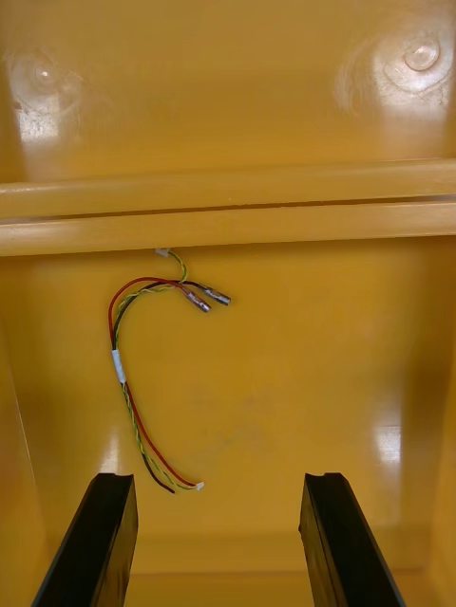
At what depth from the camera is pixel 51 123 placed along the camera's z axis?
0.214 meters

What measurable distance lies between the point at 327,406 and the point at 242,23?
0.784 feet

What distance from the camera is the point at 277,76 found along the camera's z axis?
0.206 meters

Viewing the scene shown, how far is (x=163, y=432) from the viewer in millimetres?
266

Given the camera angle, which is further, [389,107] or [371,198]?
[389,107]

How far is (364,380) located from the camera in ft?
0.836

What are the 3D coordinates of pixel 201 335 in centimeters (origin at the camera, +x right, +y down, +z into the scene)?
(-1.2, 2.1, 24.6)

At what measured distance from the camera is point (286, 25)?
20.0 centimetres

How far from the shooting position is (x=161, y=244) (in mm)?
168

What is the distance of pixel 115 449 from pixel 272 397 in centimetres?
11.9

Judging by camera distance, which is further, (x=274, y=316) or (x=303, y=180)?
(x=274, y=316)

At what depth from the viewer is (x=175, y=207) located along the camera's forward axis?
0.538ft

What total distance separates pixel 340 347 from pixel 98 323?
0.525ft

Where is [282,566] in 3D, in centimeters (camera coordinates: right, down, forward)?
(5.0, 21.1, 29.7)

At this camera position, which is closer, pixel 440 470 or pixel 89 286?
pixel 89 286

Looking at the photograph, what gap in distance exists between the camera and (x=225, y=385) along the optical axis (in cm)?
25.6

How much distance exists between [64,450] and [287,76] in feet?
0.938

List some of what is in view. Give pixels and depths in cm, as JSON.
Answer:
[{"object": "yellow bin", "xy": [313, 378], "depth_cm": 25.4}]
